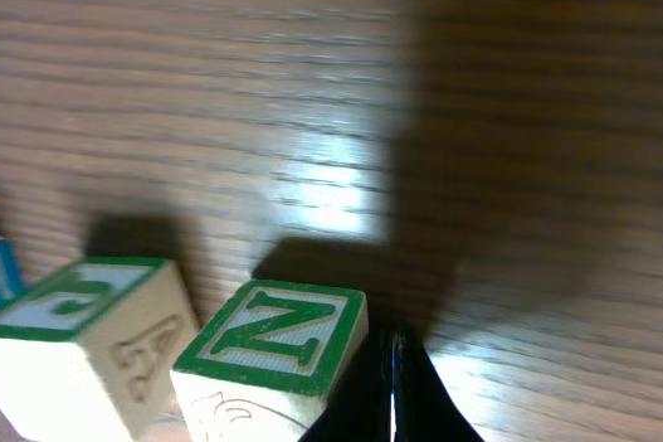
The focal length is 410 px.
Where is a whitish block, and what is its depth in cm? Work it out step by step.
Location: (257, 368)
Opposite edges: (176, 361), (347, 361)
Span in the image = 347 - 176 = 171 px
Real span ≈ 3.2 cm
Depth = focal length · real span / span in the image = 410 · 3.2 / 171 = 7.7 cm
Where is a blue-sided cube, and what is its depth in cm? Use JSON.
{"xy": [8, 283], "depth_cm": 10.8}
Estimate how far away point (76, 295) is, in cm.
8.4
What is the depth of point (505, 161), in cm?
7.2
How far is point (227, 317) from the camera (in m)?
0.083
